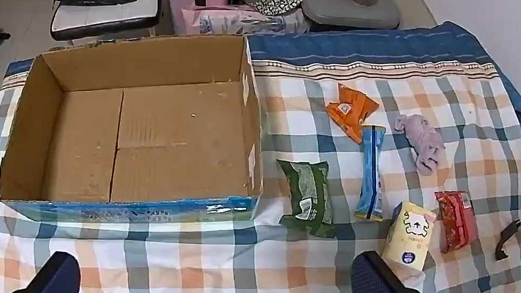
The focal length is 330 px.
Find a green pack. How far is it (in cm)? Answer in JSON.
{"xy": [306, 192], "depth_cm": 42.7}
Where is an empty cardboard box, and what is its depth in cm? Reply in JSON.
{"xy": [131, 135], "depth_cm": 50.9}
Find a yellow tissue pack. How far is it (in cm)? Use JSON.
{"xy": [409, 234], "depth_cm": 39.8}
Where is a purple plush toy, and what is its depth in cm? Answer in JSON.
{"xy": [421, 144], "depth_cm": 45.8}
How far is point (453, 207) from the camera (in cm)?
43.3
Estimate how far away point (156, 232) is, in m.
0.44
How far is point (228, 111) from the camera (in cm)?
52.4
